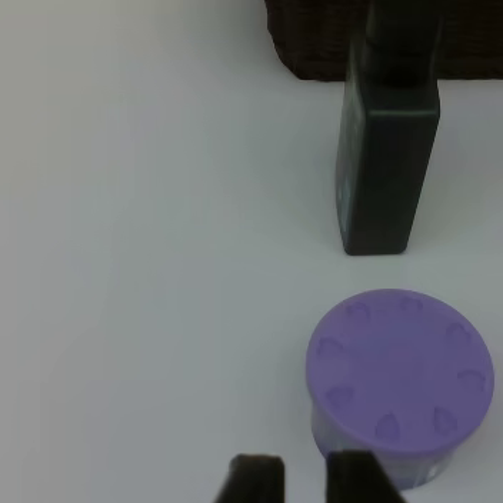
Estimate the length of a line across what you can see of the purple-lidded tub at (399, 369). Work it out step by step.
Physical size ≈ 7.4 cm
Edges: (310, 344), (480, 422)
Size in the image = √((480 − 310)² + (422 − 344)²) = 187 px
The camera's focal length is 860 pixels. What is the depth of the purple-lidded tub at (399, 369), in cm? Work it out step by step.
Depth = focal length × physical size / size in the image = 860 × 7.4 / 187 = 34.0 cm
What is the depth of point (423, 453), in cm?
33.2
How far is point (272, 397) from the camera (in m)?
0.40
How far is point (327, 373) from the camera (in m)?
0.35
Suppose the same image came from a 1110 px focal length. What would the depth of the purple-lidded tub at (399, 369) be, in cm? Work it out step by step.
Depth = focal length × physical size / size in the image = 1110 × 7.4 / 187 = 43.9 cm
